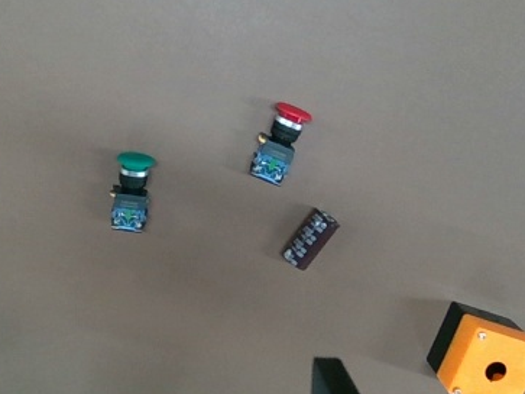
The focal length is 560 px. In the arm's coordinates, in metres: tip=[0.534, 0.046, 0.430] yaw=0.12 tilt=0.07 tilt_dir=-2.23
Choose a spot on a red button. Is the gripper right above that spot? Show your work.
Red button: at (282, 144)
Spot straight below the gripper: (197, 154)
Offset right in the picture ≈ 0.087 m
Offset up in the picture ≈ 0.013 m
Picture right, in the arm's axes = (cos(yaw), sin(yaw)) = (cos(0.12), sin(0.12)) = (0.993, 0.120)
Picture up, in the arm's axes = (-sin(yaw), cos(yaw)) = (-0.120, 0.993)
Move = offset right × picture right + offset up × picture up = 0.087 × (0.993, 0.120) + 0.013 × (-0.120, 0.993) = (0.085, 0.023) m
New position = tip + move = (0.534, 0.046) + (0.085, 0.023) = (0.619, 0.069) m
Distance to move = √(0.085² + 0.023²) = 0.088 m
Lined up (within 0.02 m)? 0.088 ≥ 0.02, so no
